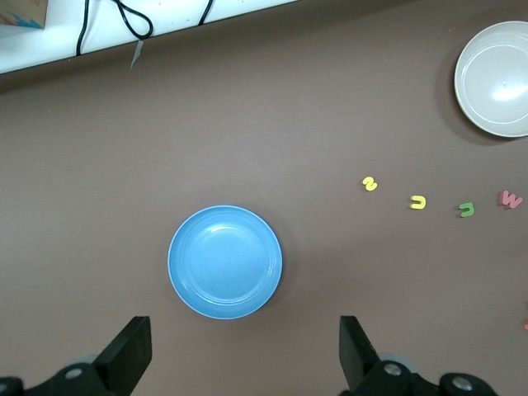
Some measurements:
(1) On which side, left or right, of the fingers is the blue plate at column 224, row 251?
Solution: left
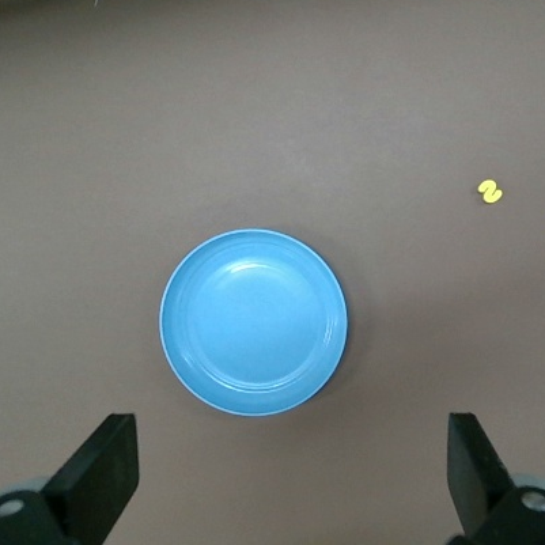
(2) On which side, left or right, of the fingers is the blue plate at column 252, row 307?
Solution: left
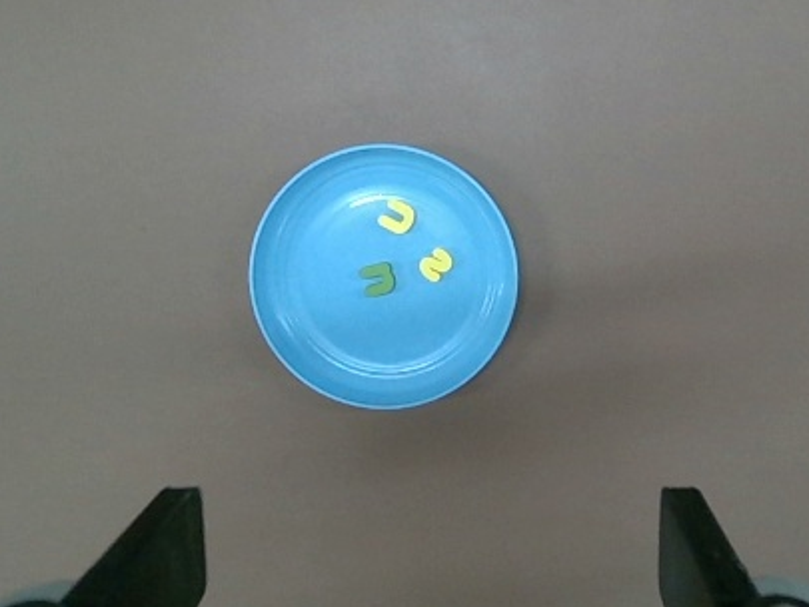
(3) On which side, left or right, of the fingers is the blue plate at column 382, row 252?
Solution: left
